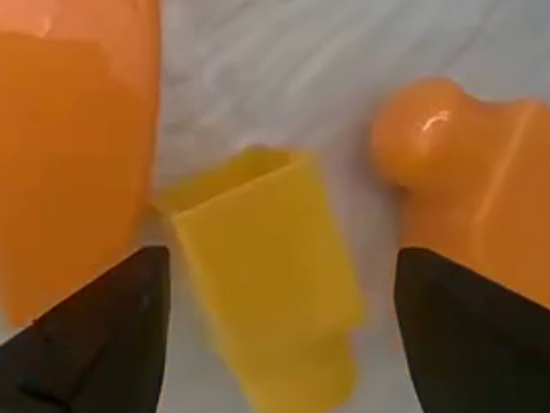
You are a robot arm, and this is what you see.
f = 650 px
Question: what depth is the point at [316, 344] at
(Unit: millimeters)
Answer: Roughly 136 millimeters from the viewpoint.

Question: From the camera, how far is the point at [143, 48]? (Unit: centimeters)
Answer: Approximately 11.3 centimeters.

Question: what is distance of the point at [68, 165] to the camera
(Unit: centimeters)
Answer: 11.2 centimeters from the camera.

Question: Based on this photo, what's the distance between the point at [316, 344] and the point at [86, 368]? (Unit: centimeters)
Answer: About 7.9 centimeters, straight-line.

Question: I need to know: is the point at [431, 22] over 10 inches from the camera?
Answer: No

